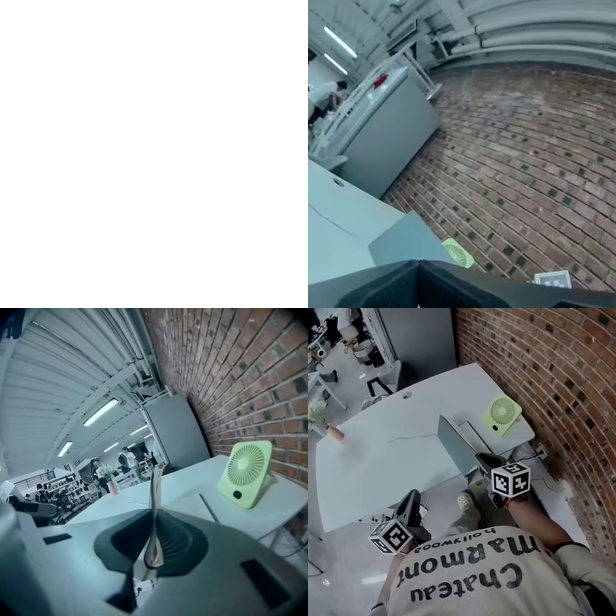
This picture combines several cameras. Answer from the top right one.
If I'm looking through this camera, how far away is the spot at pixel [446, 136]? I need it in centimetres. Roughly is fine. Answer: 135 centimetres, roughly.
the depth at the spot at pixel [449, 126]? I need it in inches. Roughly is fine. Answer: 56 inches from the camera.
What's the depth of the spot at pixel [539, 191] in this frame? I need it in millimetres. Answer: The depth is 783 millimetres.
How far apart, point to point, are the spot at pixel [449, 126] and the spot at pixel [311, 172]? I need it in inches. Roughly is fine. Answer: Roughly 46 inches.
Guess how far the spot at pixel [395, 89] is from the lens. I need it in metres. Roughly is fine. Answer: 0.99 metres.
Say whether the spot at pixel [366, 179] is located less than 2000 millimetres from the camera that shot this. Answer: Yes.
